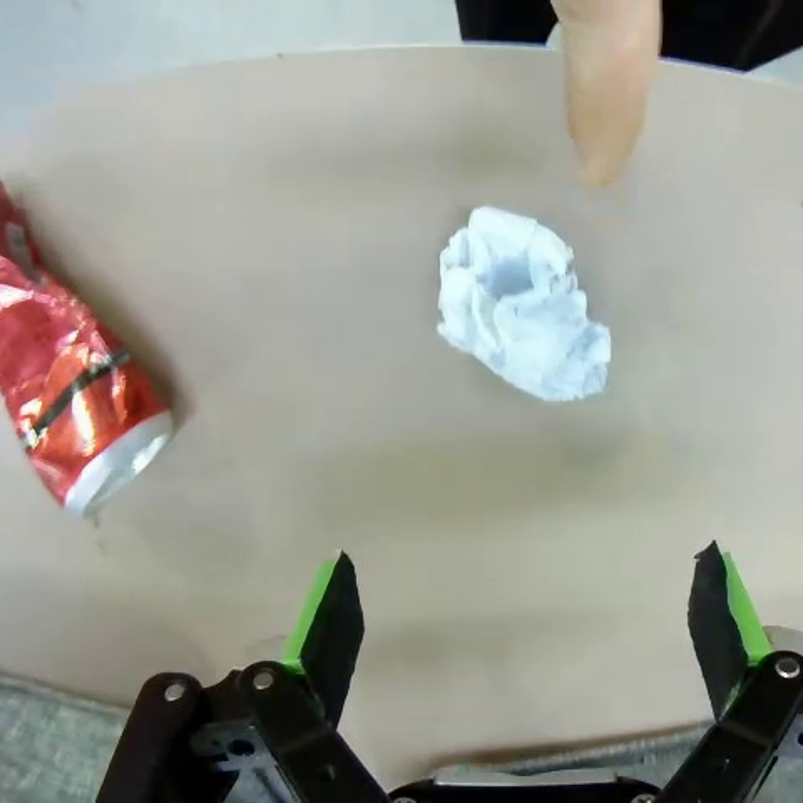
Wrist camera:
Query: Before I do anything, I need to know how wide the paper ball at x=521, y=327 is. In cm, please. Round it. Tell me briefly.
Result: About 6 cm, judging by the image.
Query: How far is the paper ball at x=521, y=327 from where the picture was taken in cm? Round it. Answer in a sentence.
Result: It's 17 cm away.
